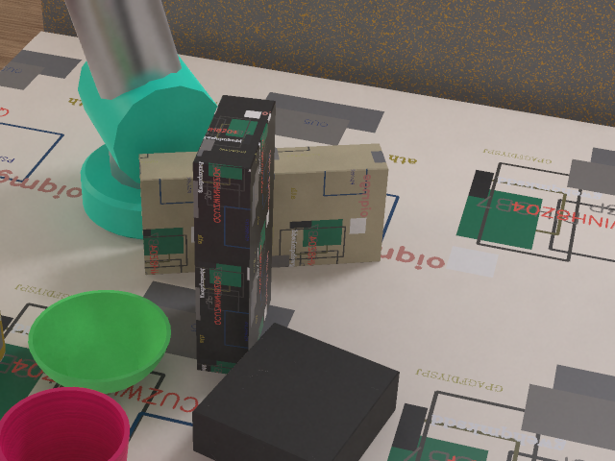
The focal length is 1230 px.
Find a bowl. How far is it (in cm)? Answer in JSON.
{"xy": [100, 340], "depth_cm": 89.1}
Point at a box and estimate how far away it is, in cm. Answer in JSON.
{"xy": [307, 206], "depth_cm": 94.4}
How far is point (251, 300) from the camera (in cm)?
83.9
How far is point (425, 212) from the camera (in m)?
1.045
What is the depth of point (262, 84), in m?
1.214
